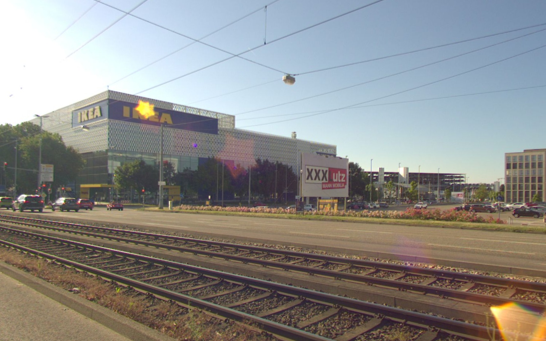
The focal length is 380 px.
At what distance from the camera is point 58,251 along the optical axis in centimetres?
1151

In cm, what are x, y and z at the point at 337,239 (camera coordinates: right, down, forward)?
(238, 247, 1396)

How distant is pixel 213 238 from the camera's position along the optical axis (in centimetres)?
1426

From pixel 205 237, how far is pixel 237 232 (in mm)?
2326

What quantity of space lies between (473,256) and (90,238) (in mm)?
13629

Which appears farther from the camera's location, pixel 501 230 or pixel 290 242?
pixel 501 230

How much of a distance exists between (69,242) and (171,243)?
3.31m

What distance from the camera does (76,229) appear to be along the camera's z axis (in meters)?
20.0

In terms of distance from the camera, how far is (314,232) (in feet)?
55.5

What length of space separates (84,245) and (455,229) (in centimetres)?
1849

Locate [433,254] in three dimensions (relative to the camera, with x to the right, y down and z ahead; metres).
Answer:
(4.25, 2.16, 9.99)

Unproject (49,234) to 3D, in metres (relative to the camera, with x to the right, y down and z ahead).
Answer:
(-9.26, 2.57, 15.77)

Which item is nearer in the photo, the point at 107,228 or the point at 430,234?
the point at 430,234

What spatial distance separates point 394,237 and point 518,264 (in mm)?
6353

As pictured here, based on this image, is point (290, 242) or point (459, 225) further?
point (459, 225)

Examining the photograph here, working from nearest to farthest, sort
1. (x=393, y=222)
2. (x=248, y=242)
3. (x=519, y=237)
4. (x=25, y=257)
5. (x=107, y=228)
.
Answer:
(x=25, y=257), (x=248, y=242), (x=519, y=237), (x=107, y=228), (x=393, y=222)

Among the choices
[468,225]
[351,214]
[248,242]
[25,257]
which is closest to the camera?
[25,257]

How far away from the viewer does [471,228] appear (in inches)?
834

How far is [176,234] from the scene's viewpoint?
15.9 m

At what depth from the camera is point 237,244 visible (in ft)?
37.9

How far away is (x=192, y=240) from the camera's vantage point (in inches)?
515

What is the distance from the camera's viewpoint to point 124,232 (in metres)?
16.5

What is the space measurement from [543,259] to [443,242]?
4.00 meters
